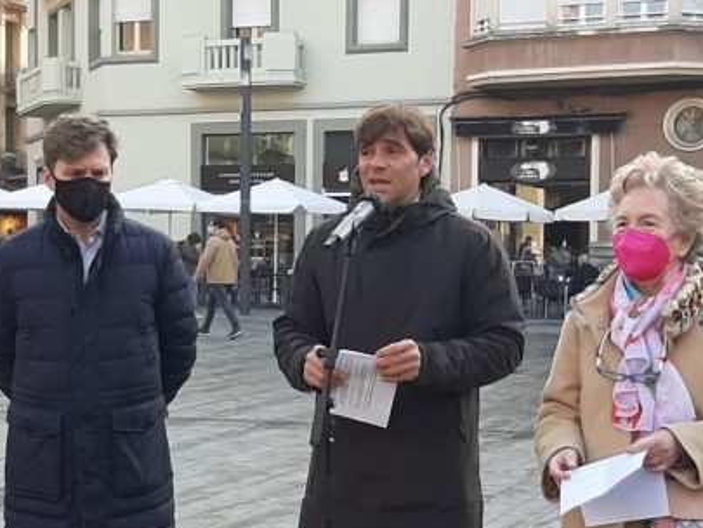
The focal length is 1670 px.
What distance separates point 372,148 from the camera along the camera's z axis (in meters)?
4.16

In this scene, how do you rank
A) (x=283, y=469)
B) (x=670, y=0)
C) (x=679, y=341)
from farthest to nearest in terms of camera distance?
(x=670, y=0) → (x=283, y=469) → (x=679, y=341)

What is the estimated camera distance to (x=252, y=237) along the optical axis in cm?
3709

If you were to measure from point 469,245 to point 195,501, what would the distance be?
221 inches

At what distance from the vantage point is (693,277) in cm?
388

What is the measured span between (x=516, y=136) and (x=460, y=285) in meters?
30.3

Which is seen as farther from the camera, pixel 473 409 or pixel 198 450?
pixel 198 450

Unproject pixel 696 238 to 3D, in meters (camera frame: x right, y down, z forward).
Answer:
(0.80, -0.06, 3.92)

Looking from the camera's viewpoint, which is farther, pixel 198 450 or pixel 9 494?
pixel 198 450

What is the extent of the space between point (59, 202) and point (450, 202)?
1.14 meters

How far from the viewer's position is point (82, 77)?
40329mm

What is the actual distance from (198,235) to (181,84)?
406cm

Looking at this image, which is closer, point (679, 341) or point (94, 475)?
point (679, 341)

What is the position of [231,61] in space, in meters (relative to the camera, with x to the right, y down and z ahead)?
(-2.63, -4.42, 36.61)

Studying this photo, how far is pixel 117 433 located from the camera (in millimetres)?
4631

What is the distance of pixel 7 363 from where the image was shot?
4866 mm

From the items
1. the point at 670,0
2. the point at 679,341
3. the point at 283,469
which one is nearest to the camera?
the point at 679,341

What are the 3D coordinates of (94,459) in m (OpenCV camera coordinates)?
(-0.72, 0.54, 4.61)

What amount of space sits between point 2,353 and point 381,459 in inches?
52.6

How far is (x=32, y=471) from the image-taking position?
4.64 meters

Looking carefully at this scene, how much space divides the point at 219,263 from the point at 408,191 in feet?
71.8

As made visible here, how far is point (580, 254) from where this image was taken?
33252 millimetres

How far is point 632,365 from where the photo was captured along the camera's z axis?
3861mm
